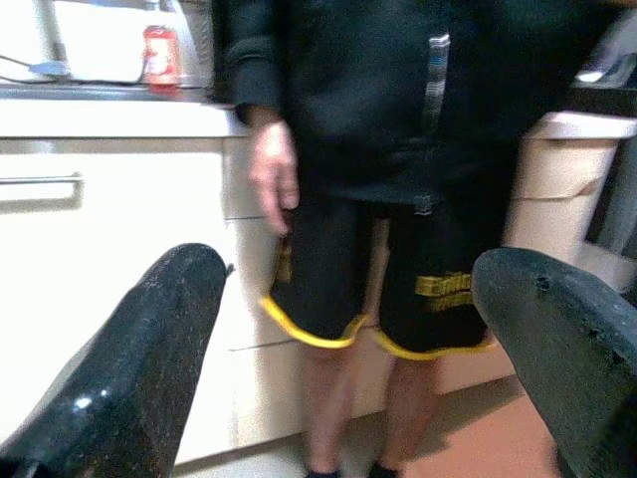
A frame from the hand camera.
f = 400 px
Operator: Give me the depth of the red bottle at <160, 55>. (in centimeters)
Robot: It's 83.3 cm away.
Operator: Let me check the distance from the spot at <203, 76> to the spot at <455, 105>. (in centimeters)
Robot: About 64.9 cm apart.
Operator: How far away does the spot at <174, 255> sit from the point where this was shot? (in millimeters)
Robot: It's roughly 86 mm from the lens.
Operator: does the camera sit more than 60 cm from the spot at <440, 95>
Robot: No.
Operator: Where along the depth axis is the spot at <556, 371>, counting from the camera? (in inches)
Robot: The camera is 2.9 in from the spot at <556, 371>.
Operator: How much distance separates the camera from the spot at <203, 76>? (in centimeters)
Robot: Estimated at 89.2 cm.
